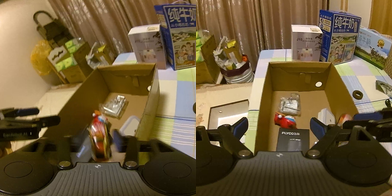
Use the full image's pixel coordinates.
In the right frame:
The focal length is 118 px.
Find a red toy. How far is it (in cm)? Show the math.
Location: (285, 121)
Edges: (274, 118), (296, 124)
Size in the image = √((296 - 274)² + (124 - 118)²) = 23 px
True size ≈ 6.4 cm
Distance from the camera = focal length · true size / size in the image = 118 · 6.4 / 23 = 32.8 cm
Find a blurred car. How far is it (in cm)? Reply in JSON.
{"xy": [343, 118], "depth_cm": 17.5}
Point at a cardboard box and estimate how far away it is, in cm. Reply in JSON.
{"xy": [298, 64], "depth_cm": 36.8}
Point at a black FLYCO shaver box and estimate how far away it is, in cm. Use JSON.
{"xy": [293, 139], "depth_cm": 26.6}
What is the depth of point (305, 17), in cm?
125.1
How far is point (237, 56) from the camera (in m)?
1.001
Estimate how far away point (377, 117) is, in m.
0.145
